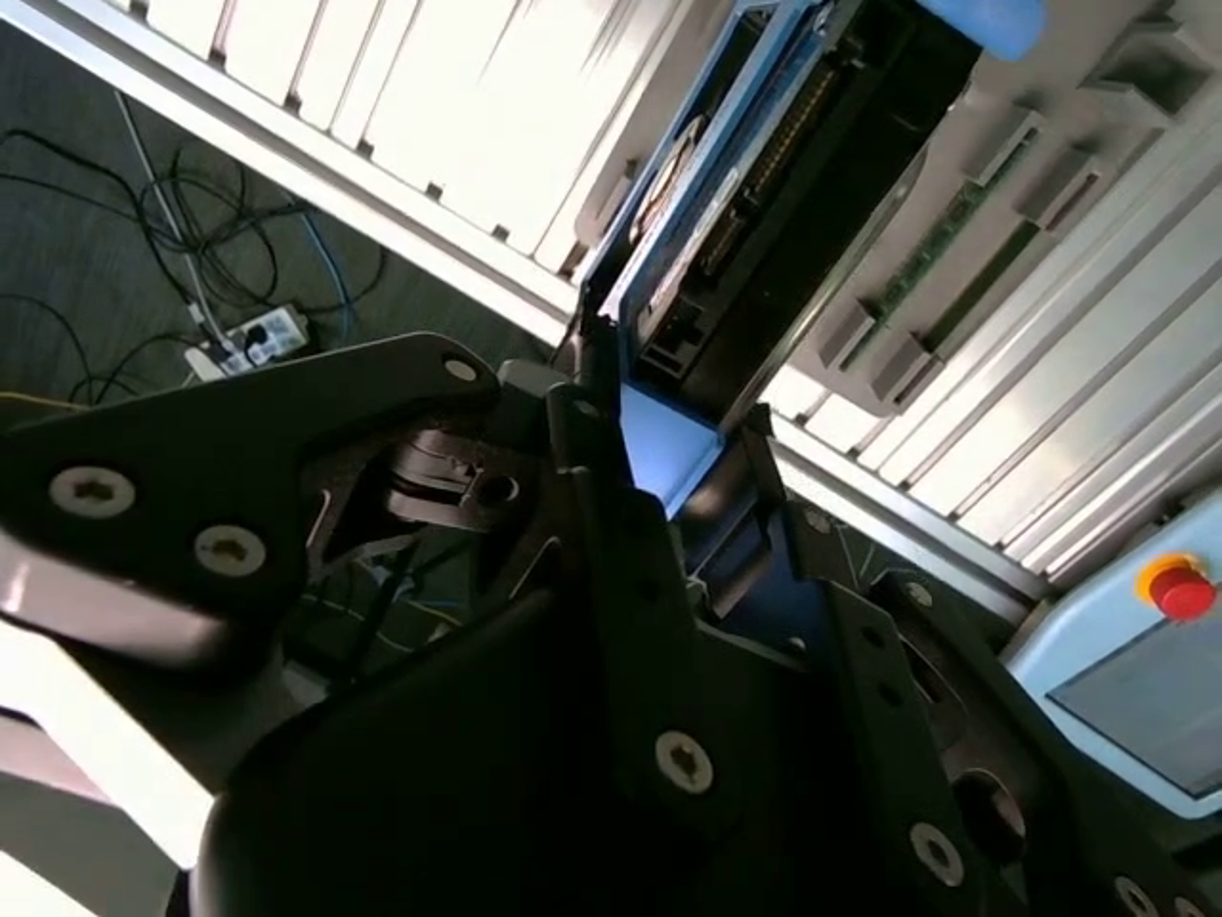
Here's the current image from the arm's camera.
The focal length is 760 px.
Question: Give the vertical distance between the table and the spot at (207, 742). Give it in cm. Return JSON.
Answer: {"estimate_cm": 35.8}

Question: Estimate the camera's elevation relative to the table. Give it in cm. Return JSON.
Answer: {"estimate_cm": 39.8}

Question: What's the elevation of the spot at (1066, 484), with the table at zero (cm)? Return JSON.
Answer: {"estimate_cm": 0.0}

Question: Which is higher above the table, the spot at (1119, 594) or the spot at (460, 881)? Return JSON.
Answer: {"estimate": "spot at (460, 881)"}

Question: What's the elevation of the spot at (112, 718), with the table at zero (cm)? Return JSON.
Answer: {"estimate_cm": 35.8}

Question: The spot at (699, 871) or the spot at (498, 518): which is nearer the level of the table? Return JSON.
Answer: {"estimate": "spot at (498, 518)"}

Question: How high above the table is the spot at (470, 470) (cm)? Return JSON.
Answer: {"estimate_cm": 30.7}

